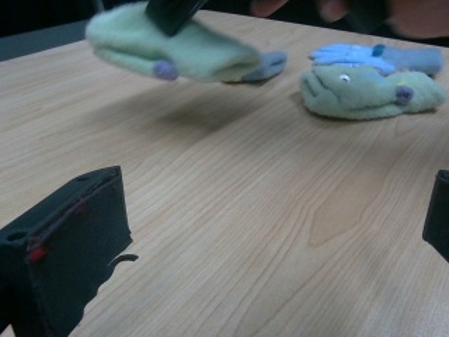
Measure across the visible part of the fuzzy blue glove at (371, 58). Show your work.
Physical size ~ 13.5 cm
Edges: (310, 56), (442, 62)
Apparent size = sqrt((442 - 310)**2 + (62 - 56)**2) = 132 px
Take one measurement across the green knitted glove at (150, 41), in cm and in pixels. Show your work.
Physical size ~ 11.2 cm
Edges: (91, 18), (241, 76)
Apparent size = sqrt((241 - 91)**2 + (76 - 18)**2) = 161 px
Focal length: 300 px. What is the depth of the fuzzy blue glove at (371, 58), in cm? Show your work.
Depth = focal length * physical size / apparent size = 300 * 13.5 / 132 = 30.7 cm
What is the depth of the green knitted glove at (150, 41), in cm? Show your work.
Depth = focal length * physical size / apparent size = 300 * 11.2 / 161 = 20.9 cm
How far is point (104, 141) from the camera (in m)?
0.237
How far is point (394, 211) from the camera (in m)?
0.170
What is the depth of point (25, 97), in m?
0.308
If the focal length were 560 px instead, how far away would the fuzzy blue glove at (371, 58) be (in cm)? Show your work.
Depth = focal length * physical size / apparent size = 560 * 13.5 / 132 = 57.3 cm
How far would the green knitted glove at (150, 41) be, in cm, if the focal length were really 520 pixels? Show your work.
Depth = focal length * physical size / apparent size = 520 * 11.2 / 161 = 36.2 cm
